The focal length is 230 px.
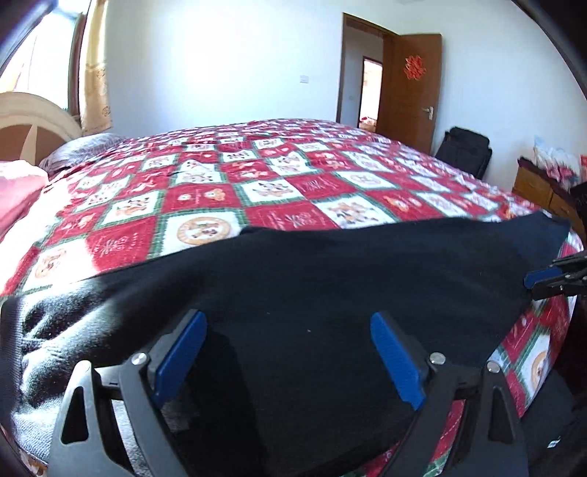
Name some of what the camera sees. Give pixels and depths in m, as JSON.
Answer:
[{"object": "bed", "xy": [257, 176], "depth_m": 0.354}, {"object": "black pants", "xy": [312, 279], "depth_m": 0.141}]

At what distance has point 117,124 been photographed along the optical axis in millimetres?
1469

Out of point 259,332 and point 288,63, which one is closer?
point 259,332

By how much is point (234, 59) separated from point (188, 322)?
243.5 centimetres

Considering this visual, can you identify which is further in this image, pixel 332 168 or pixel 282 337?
pixel 332 168

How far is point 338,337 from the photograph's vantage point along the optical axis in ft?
0.376

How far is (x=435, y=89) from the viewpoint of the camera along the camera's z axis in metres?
1.564

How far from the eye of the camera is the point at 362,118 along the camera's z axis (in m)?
4.034

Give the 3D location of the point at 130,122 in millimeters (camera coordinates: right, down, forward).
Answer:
(-1522, -1246, 1524)

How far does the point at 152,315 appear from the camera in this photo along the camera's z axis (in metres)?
0.108

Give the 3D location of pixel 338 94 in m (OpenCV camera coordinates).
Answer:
(0.595, -1.791, 2.090)

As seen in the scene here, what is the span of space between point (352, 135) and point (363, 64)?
4132 mm

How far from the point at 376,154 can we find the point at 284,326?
1.999 feet

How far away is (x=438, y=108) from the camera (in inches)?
67.56

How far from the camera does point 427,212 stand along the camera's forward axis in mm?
266

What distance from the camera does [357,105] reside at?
3688mm

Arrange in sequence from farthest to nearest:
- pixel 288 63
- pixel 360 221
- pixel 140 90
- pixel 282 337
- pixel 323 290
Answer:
pixel 288 63, pixel 140 90, pixel 360 221, pixel 323 290, pixel 282 337

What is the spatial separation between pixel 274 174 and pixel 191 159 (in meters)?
0.211
